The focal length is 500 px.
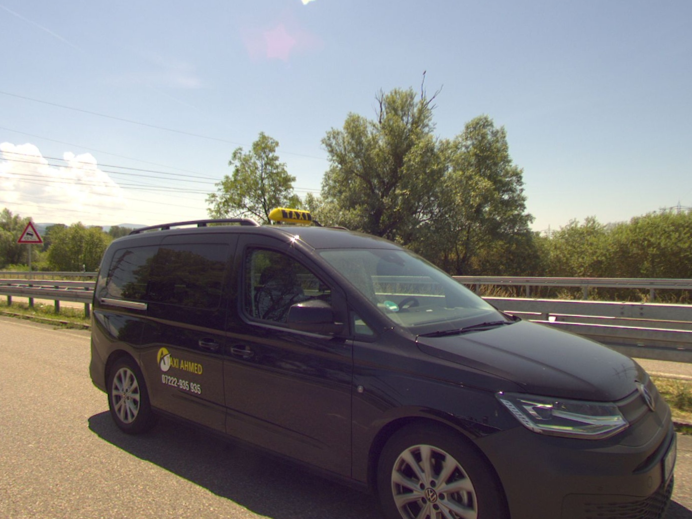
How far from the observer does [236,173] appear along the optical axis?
39351 millimetres

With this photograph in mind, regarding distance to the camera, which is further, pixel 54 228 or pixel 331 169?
pixel 54 228

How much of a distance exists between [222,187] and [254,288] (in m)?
33.1

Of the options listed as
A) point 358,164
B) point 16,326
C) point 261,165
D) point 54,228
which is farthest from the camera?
point 54,228

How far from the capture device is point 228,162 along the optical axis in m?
40.8

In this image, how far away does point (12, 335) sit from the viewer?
10.4 meters

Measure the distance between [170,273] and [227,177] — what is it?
3476 cm

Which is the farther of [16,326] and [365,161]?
[365,161]

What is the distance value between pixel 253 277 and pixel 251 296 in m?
0.21

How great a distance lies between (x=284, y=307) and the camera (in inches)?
203

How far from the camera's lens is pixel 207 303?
5.71 meters

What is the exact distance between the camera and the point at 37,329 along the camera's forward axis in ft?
37.6

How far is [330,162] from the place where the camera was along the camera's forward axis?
35.1 meters

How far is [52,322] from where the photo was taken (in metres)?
12.4

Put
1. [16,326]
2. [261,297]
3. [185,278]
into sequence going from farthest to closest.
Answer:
[16,326] > [185,278] > [261,297]

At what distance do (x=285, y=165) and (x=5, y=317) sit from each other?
29410mm

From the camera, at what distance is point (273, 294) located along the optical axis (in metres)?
5.44

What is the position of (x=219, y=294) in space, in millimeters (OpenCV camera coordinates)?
(-1452, 380, 5588)

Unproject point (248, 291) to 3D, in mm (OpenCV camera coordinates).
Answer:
(-1126, 354, 5601)

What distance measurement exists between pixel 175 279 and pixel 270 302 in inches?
50.2

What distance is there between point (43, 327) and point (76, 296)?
8660mm

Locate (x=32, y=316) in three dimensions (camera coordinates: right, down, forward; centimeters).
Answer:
(-891, 157, 1355)
